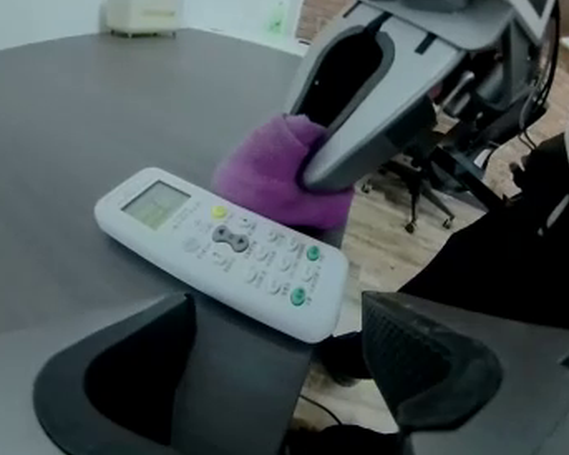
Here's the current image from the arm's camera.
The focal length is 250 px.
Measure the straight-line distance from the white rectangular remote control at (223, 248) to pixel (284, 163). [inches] approx 2.0 in
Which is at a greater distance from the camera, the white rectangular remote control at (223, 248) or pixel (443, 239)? Pixel (443, 239), I'd say.
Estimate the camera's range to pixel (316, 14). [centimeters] Around 135.9 cm.
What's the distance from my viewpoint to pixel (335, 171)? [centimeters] Depth: 11.6 cm.
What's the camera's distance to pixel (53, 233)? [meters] Its depth is about 0.108 m.
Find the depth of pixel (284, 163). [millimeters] The depth is 118 mm.
